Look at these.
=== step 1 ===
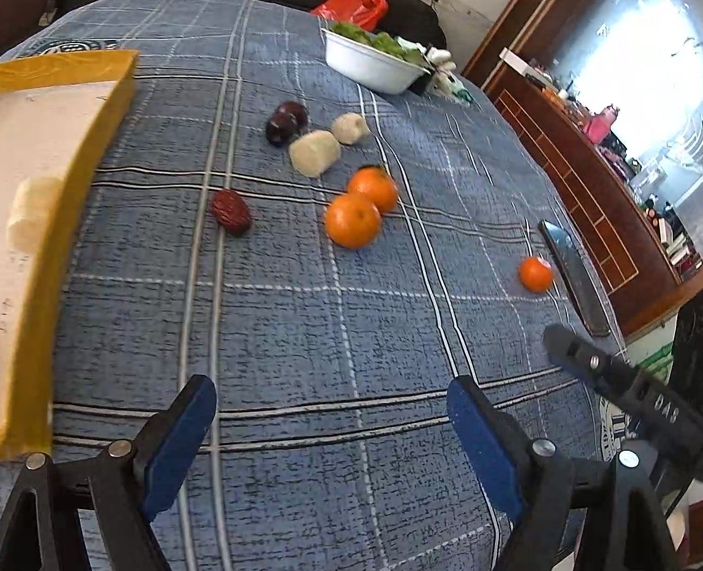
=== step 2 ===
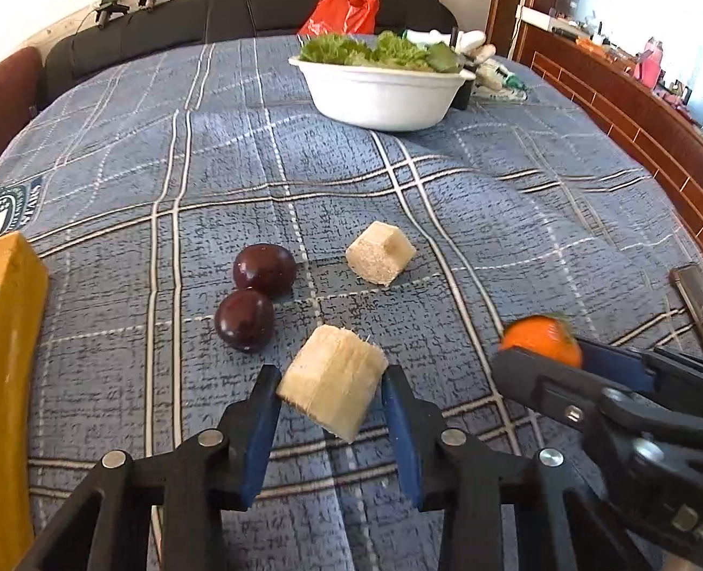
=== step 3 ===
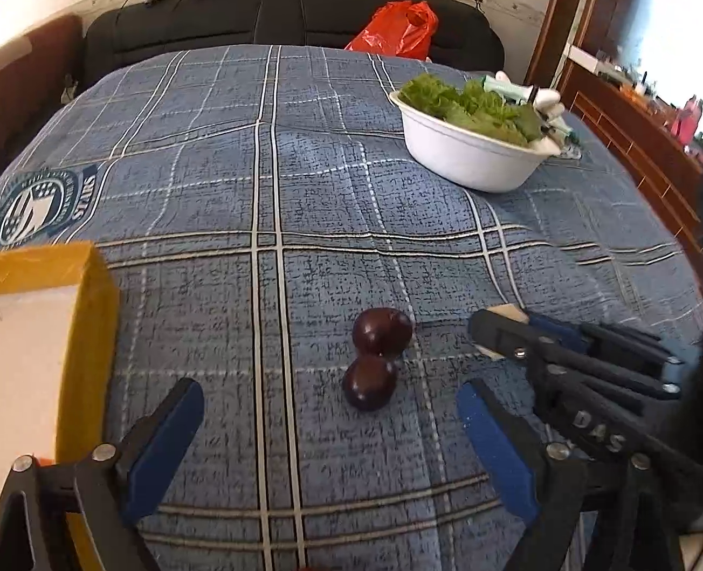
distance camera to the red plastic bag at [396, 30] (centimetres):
73.0
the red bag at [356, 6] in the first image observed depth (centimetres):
80.0
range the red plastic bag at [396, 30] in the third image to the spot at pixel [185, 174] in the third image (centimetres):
85.1
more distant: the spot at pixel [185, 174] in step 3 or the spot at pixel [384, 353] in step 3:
spot at pixel [185, 174] in step 3
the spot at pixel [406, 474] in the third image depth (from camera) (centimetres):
13.4
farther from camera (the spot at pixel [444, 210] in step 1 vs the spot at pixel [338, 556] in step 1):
spot at pixel [444, 210] in step 1
